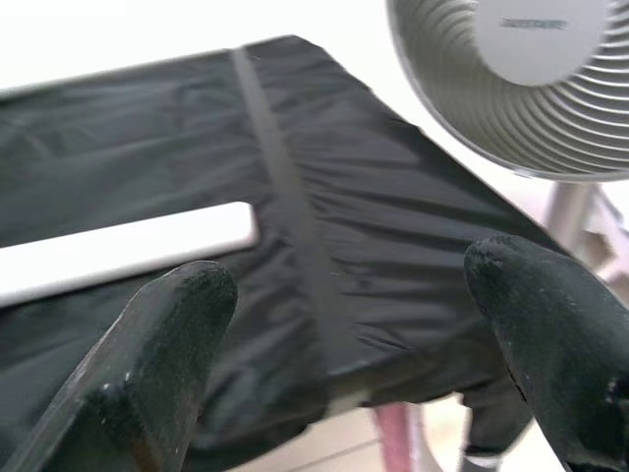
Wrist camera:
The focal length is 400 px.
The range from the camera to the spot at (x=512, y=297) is 0.079 m.
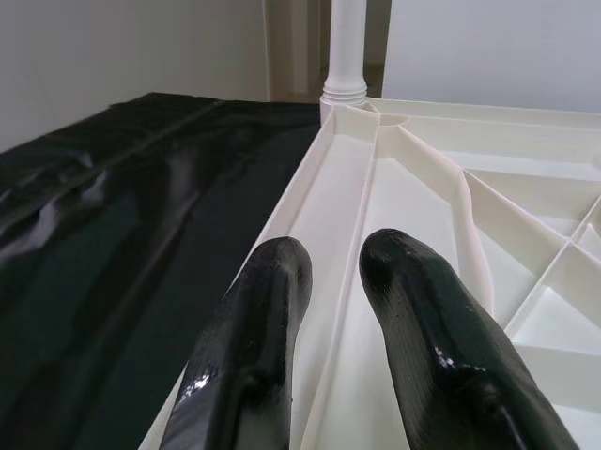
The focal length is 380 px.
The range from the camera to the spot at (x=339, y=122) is 0.379 m.
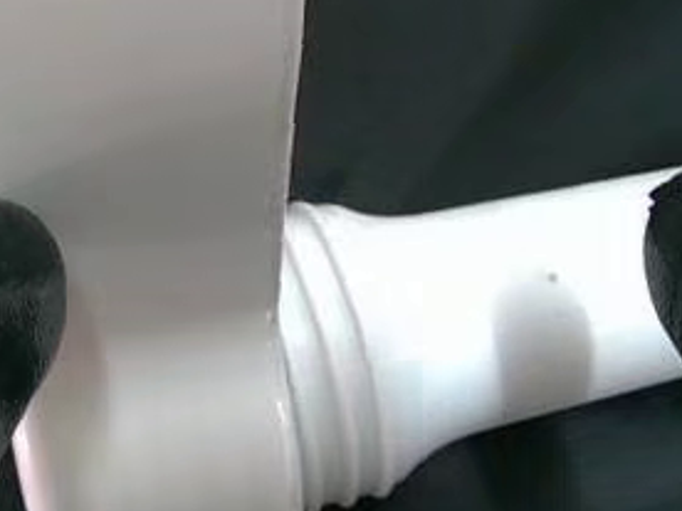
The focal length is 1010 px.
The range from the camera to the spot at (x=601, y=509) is 0.166 m.
